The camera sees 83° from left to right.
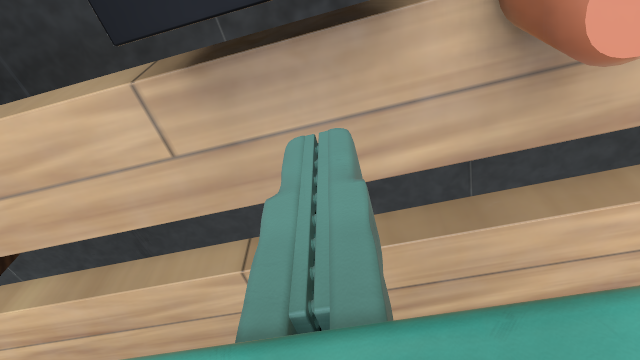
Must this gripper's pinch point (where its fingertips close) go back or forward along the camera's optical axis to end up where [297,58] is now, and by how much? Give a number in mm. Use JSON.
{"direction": "forward", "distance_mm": 105}

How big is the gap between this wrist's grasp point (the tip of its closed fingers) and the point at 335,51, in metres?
0.123

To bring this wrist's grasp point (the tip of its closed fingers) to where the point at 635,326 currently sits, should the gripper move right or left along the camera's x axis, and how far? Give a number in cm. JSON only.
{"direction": "right", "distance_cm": 3.2}

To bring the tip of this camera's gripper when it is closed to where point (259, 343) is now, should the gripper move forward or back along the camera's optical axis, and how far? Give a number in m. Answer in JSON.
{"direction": "back", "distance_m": 0.095}

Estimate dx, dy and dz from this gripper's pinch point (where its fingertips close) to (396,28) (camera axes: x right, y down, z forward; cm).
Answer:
(4.8, -8.0, 9.3)

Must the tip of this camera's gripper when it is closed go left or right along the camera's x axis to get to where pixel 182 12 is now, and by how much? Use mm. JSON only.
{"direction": "left", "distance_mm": 74}

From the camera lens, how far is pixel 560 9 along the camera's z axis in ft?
0.542

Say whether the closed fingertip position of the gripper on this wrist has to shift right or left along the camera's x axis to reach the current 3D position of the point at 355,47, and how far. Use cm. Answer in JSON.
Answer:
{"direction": "right", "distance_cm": 2.2}

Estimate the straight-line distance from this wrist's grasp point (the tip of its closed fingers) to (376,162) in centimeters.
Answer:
16.0

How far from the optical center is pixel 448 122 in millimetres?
277

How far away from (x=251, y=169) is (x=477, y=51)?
190 millimetres

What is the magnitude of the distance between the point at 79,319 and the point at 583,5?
54.0cm

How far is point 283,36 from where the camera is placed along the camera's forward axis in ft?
0.824

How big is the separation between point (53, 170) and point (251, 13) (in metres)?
0.722

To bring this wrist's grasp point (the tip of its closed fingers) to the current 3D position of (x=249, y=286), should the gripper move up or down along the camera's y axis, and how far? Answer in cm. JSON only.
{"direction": "down", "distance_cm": 4.0}

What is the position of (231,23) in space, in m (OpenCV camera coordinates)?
(-0.222, -0.393, 0.917)

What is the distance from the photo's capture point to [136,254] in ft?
4.631

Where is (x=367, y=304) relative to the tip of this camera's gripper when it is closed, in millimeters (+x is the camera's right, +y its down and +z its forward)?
(7, 40, -81)

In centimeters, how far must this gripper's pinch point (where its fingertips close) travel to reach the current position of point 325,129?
13.8

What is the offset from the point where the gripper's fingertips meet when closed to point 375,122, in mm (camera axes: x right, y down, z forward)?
(40, -25, 133)
